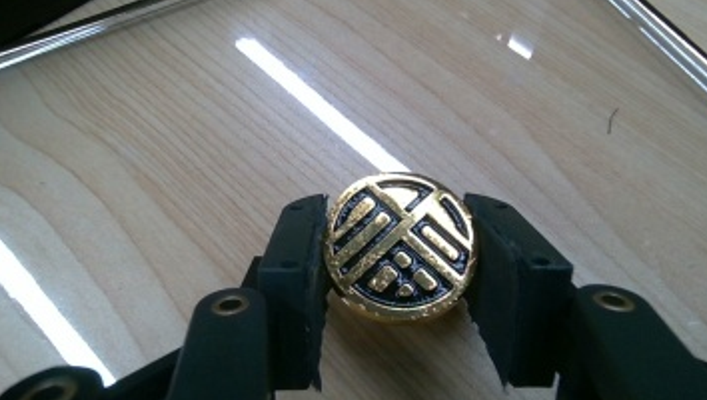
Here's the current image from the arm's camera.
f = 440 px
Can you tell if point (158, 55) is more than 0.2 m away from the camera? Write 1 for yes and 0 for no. 0
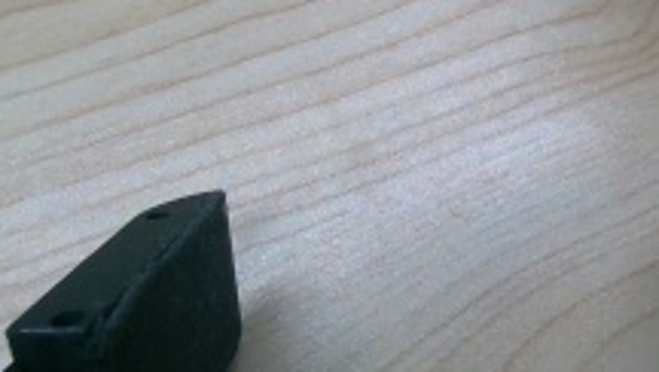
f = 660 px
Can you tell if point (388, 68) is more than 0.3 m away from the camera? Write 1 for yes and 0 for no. 0
